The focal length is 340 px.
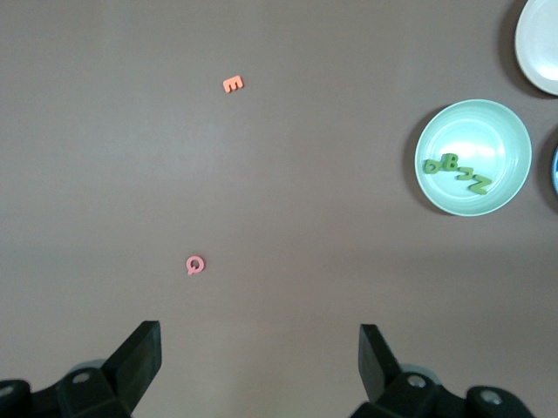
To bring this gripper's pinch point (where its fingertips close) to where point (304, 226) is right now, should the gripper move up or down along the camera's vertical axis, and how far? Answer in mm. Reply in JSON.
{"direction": "up", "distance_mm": 36}

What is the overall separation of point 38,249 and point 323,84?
0.62 meters

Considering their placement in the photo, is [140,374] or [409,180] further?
[409,180]

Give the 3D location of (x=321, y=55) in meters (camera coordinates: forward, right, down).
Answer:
(0.586, 0.069, -0.274)

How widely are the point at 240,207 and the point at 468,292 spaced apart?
0.46m

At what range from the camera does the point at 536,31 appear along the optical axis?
1.859 ft

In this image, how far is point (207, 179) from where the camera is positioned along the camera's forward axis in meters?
0.62

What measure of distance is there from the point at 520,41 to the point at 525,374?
609mm

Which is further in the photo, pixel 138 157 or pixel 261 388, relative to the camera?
pixel 261 388

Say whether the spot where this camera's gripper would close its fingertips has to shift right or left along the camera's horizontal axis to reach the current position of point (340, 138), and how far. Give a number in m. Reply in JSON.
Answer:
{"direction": "right", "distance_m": 0.115}

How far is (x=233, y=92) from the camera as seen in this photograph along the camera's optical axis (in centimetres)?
59.7

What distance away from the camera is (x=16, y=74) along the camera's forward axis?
1.979ft

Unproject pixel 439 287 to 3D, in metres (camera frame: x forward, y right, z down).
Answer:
(0.631, 0.297, 0.141)

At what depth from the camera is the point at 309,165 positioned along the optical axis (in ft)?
2.00

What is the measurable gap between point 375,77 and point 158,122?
39.3cm

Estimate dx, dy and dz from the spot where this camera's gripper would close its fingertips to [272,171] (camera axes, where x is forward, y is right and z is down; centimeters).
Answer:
(44.9, -0.6, -13.6)

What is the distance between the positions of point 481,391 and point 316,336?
1.906 ft

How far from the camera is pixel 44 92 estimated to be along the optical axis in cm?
60.6

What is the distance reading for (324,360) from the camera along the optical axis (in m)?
0.66

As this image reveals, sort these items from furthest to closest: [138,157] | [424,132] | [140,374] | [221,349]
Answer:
[221,349] > [138,157] > [424,132] > [140,374]

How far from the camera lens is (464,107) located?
22.60 inches

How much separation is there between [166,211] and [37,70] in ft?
1.11

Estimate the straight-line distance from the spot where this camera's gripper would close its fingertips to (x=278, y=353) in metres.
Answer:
0.54

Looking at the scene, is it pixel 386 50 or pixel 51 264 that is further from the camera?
pixel 51 264

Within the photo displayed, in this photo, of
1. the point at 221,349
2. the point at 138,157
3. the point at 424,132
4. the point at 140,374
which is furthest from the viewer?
the point at 221,349

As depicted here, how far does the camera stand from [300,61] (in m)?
0.59

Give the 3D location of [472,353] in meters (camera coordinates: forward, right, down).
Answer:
(0.645, 0.368, 0.273)
